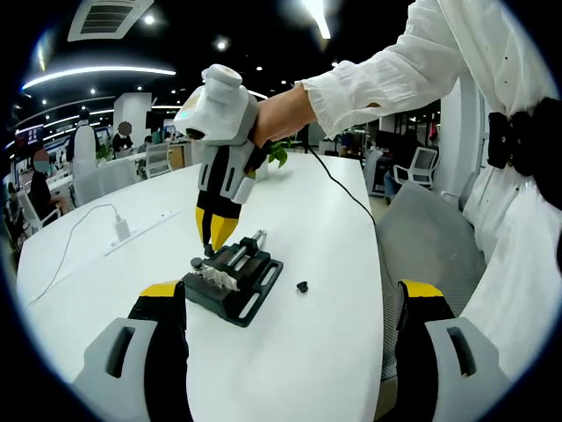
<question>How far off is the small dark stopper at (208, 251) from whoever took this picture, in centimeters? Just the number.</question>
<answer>21.6</answer>
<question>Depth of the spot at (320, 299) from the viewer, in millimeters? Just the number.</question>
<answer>261</answer>
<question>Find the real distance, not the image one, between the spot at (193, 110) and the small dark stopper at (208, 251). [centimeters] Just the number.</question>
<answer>16.6</answer>
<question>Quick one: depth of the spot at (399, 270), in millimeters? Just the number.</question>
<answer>305</answer>
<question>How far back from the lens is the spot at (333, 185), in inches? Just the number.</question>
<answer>34.4</answer>
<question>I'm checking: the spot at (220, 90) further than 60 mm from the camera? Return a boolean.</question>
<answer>true</answer>
